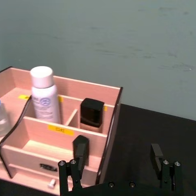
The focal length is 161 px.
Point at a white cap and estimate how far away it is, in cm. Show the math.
Position in the image: (42, 77)
Edges: (42, 66), (42, 88)
Span in pixels = 88 − 66 = 22 px
Real span ≈ 3.8 cm
Distance from the camera = focal length × real span / span in pixels = 161 × 3.8 / 22 = 27.8 cm
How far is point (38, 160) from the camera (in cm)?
25.2
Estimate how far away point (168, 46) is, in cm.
42.3
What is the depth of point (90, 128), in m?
0.296
